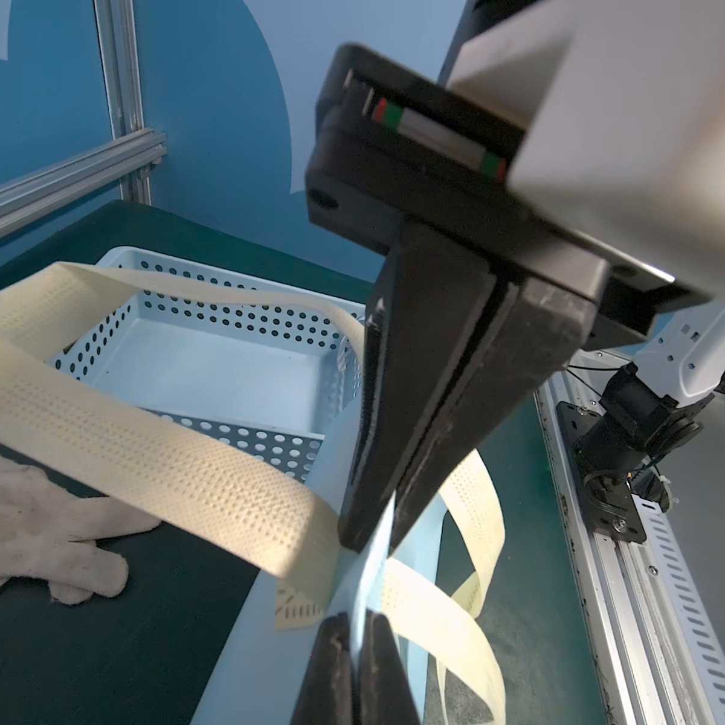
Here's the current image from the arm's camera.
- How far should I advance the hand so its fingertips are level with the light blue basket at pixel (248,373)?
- Estimated 35.3 centimetres.
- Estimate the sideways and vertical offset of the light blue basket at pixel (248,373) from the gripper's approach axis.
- Go 12.9 centimetres to the left and 9.9 centimetres down.
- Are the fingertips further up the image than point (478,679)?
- Yes.
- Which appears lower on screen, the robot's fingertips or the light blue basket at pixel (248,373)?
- The robot's fingertips are lower in the image.
